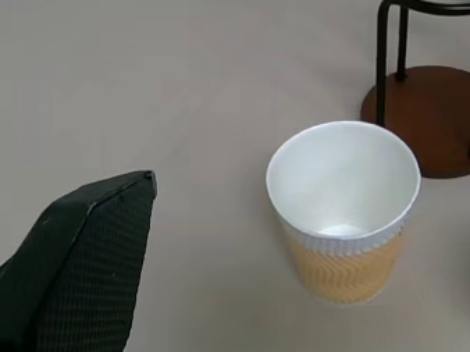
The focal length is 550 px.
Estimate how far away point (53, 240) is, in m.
0.070
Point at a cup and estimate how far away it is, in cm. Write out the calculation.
Position in the image: (341, 180)
Edge pixels: (322, 126), (383, 284)
Size in pixels = √((383 − 322)² + (284 − 126)²) = 169 px
Actual size ≈ 9.1 cm
Depth = focal length × actual size ÷ size in pixels = 550 × 9.1 ÷ 169 = 29.6 cm
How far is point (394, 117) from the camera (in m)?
0.388
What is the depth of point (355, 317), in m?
0.310
